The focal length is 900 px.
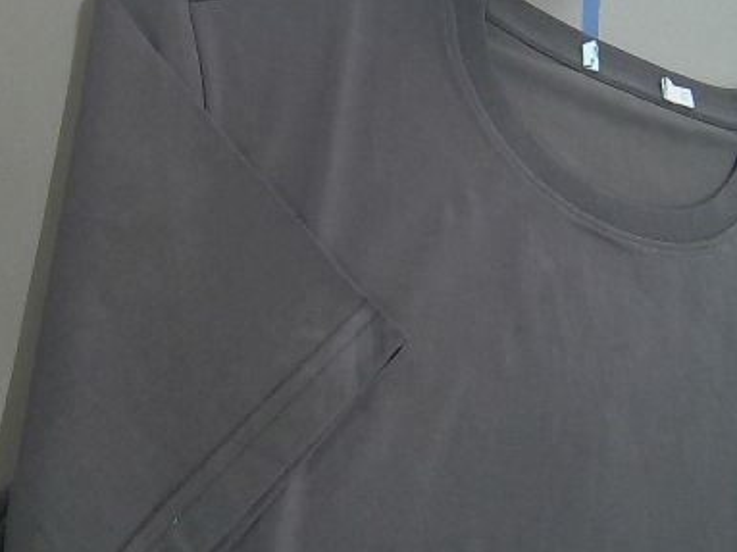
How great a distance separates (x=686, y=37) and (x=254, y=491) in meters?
0.334

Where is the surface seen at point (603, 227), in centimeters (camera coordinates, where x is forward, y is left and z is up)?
(41.3, -10.6, 2.2)

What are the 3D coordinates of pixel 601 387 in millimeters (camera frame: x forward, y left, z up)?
(388, -98, -47)

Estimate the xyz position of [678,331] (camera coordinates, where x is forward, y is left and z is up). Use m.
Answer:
(0.416, -0.140, -0.025)

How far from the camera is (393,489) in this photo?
33.2 cm

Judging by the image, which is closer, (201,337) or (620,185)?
(201,337)

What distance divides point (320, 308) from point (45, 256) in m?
0.101

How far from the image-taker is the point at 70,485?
0.282m

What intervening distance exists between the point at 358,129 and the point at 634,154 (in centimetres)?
14.9

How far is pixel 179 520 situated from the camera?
0.294 meters

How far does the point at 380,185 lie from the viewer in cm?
36.6

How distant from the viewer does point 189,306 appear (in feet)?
1.034

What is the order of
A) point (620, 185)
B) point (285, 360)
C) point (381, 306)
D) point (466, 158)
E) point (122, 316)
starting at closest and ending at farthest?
1. point (122, 316)
2. point (285, 360)
3. point (381, 306)
4. point (466, 158)
5. point (620, 185)

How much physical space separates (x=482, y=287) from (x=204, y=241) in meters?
0.119

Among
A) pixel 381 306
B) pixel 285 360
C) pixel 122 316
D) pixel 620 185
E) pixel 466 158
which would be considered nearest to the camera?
pixel 122 316

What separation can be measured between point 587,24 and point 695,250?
0.123m

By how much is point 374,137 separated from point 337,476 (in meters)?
0.138

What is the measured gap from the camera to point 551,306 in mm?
387

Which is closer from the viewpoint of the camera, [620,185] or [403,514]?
[403,514]

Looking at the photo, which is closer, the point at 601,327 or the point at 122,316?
the point at 122,316

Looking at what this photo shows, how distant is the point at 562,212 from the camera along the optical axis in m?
0.404

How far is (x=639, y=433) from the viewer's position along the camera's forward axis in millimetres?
390

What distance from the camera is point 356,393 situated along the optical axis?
1.100 ft
